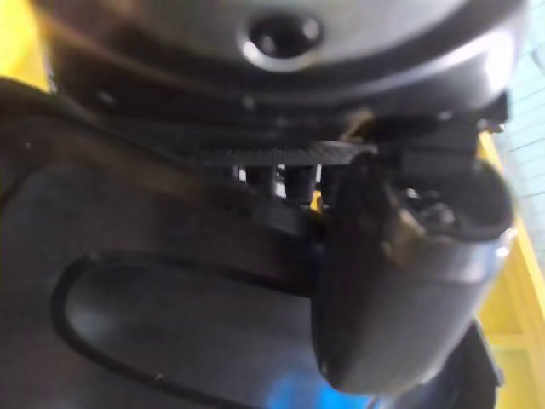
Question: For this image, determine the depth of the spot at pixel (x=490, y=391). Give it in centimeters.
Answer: Looks like 12.0cm.

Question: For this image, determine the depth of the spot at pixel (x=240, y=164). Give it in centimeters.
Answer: Looks like 7.2cm.

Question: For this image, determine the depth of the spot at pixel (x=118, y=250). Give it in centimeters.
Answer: Looks like 6.8cm.

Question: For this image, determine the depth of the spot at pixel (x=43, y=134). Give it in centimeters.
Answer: Looks like 6.2cm.

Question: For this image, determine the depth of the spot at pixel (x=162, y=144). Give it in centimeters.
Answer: Looks like 6.2cm.

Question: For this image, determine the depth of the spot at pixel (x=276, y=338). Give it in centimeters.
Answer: Looks like 7.7cm.

